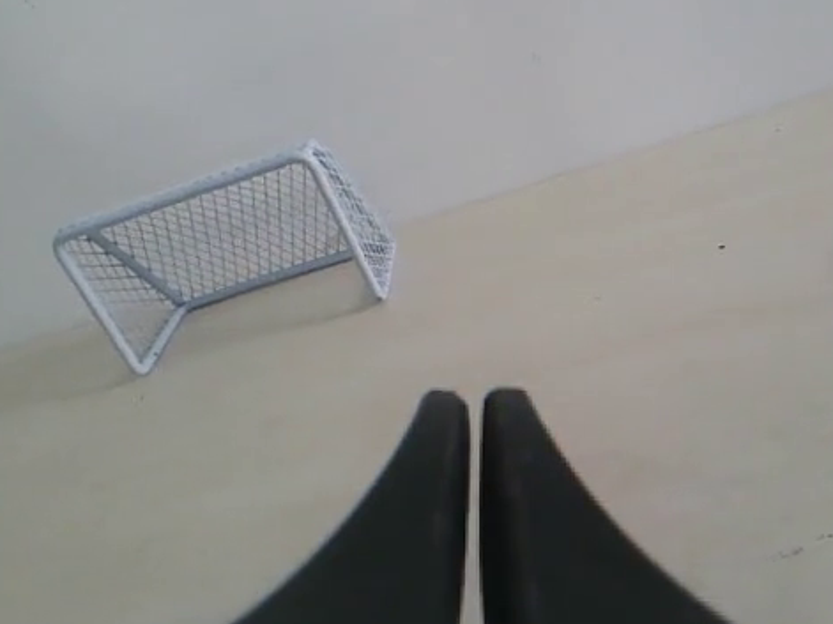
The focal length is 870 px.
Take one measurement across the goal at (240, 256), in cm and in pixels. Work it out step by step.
True span ≈ 21.8 cm
Opposite edges: (90, 308), (371, 211)
Apparent span = √((371 − 90)² + (308 − 211)²) = 297 px
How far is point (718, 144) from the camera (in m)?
0.687
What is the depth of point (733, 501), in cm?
37.3
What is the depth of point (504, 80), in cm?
68.3
